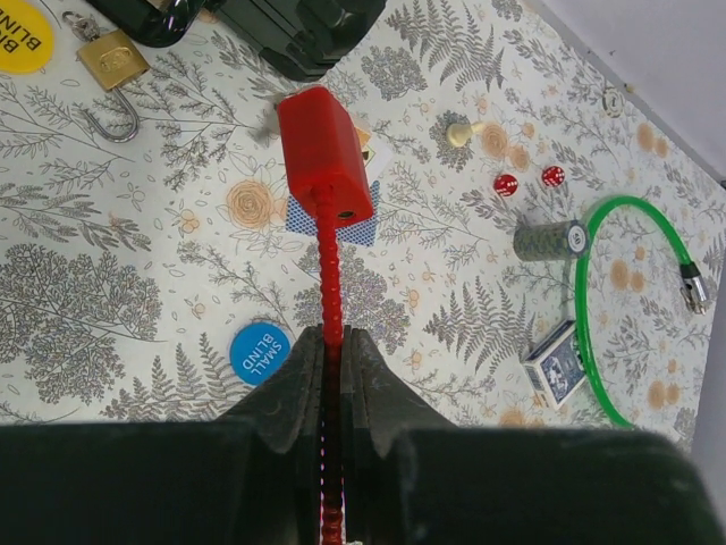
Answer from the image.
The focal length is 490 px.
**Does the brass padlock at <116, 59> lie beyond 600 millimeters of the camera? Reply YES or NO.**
NO.

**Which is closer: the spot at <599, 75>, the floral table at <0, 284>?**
The floral table at <0, 284>.

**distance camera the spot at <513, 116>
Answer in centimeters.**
About 55.5 centimeters.

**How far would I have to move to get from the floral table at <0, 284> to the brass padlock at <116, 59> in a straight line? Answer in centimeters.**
About 17.3 centimeters.

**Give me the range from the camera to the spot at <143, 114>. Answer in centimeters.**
About 35.7 centimeters.

